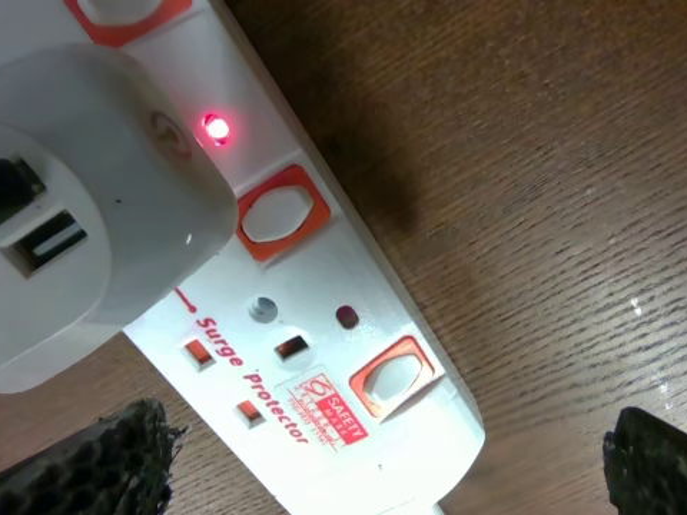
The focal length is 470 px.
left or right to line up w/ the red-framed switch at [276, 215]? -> Horizontally, the red-framed switch at [276, 215] is offset from the gripper to the left.
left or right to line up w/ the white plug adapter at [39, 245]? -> Horizontally, the white plug adapter at [39, 245] is offset from the gripper to the left.
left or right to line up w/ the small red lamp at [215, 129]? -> Horizontally, the small red lamp at [215, 129] is offset from the gripper to the left.
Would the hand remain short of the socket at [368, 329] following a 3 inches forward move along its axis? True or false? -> false
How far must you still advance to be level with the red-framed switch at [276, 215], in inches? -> Ignoring sideways offset, the red-framed switch at [276, 215] is ahead of the fingertips along the approach axis by 1.3 inches.
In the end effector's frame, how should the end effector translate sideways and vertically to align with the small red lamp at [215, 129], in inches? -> Aligning the claw with the small red lamp at [215, 129] in the tool frame takes 1.6 inches left and 2.1 inches up.
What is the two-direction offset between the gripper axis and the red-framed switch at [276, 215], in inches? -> To center the red-framed switch at [276, 215] on the tool axis, the gripper moves 1.1 inches left and 1.3 inches up.
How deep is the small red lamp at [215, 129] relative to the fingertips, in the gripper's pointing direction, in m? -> Only counting the approach direction, the small red lamp at [215, 129] is forward of the fingertip plane by 0.034 metres.
